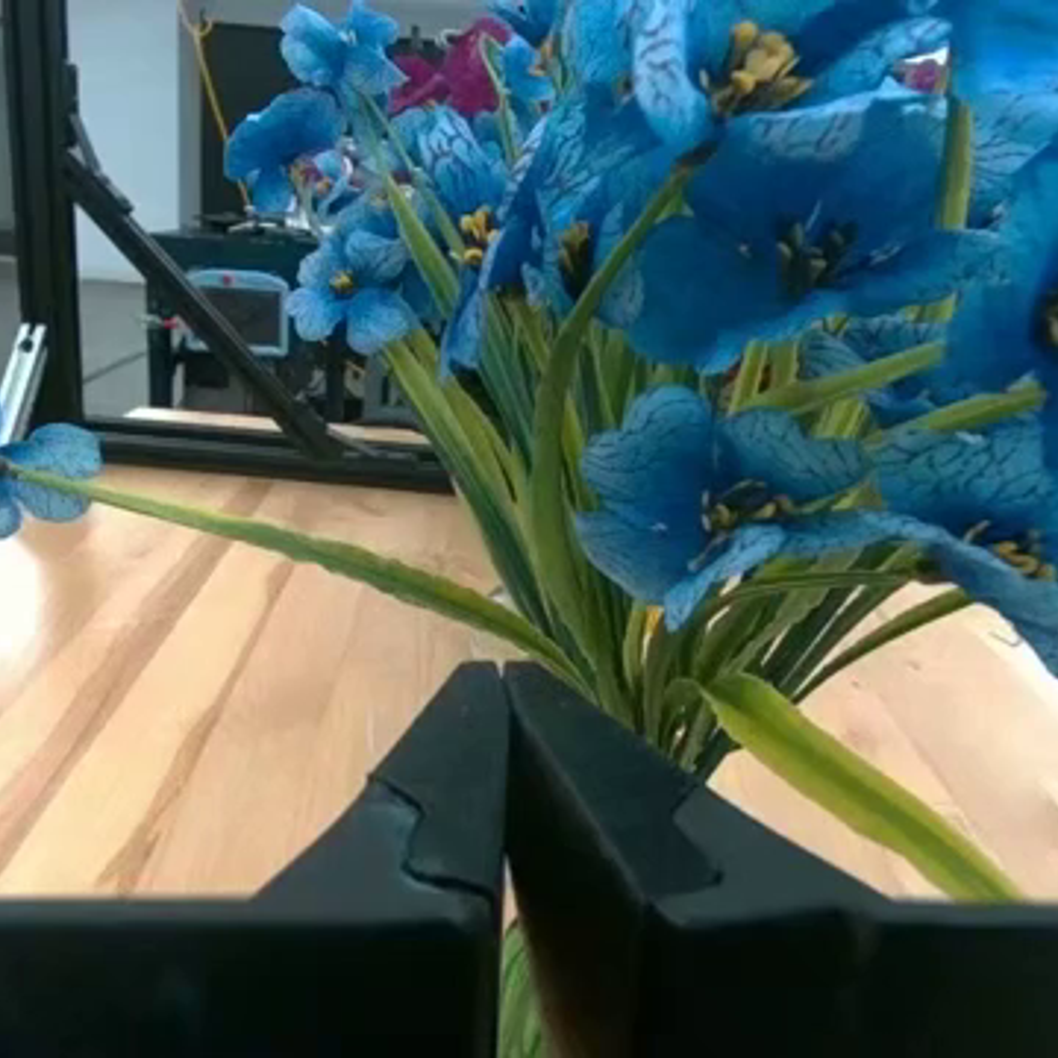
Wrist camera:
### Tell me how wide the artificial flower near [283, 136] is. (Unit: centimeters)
around 2.1 centimeters

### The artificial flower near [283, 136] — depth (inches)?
around 10.1 inches

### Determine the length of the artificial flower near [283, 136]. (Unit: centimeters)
around 3.1 centimeters

